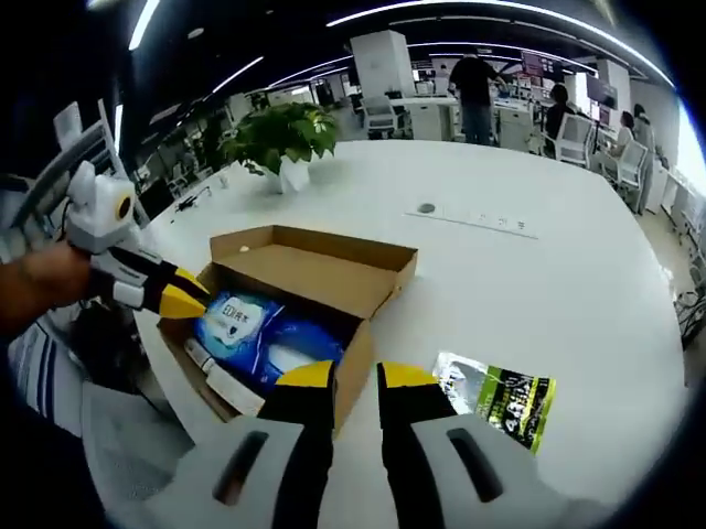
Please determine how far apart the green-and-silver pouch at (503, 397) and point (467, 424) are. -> 21.5 cm.
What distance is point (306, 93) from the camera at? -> 498.3 cm.
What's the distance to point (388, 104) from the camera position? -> 266.2 cm.
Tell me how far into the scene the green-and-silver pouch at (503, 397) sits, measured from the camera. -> 18.4 cm.
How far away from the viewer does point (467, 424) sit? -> 5.0 cm.
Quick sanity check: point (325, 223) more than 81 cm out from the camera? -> No.
